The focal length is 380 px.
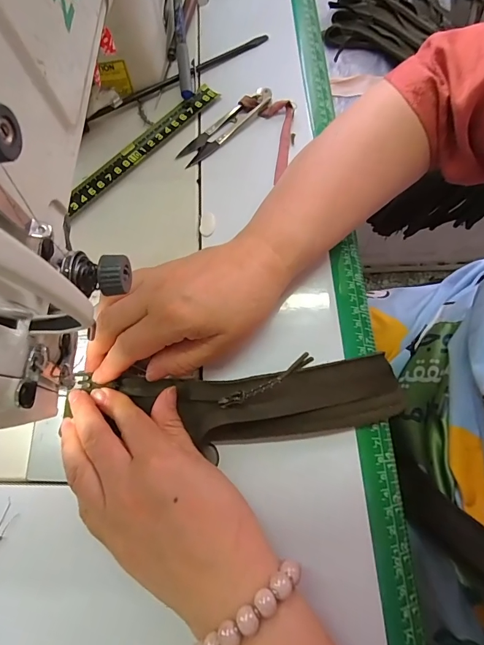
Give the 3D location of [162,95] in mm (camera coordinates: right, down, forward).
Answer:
(-77, -221, 335)

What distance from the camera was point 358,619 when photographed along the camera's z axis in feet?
0.80

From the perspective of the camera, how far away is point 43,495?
257 millimetres

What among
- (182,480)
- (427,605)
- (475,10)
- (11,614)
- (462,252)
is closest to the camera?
(182,480)

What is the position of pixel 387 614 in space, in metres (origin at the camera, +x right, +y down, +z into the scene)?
(0.079, 0.161, 0.253)

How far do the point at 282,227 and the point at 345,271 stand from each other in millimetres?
79

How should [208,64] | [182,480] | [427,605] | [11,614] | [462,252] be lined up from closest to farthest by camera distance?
[182,480] → [11,614] → [208,64] → [427,605] → [462,252]

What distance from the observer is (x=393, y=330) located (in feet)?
1.48

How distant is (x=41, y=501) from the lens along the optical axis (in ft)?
0.84

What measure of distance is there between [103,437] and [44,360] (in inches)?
3.96

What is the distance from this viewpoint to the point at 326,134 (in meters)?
0.28

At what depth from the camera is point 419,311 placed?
45.7 cm

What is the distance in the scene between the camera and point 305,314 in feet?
0.96

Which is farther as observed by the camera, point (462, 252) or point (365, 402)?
point (462, 252)

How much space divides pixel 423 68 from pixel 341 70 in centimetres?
50.5

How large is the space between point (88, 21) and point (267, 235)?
155 millimetres

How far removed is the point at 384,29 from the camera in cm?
67.8

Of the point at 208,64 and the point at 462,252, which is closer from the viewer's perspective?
the point at 208,64

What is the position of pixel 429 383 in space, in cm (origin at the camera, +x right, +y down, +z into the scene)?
(17.8, 5.4, 40.7)

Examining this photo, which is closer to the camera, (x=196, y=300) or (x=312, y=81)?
(x=196, y=300)

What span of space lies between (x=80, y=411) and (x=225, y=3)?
1.412ft

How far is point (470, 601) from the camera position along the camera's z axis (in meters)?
0.37

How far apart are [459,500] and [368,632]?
5.78 inches
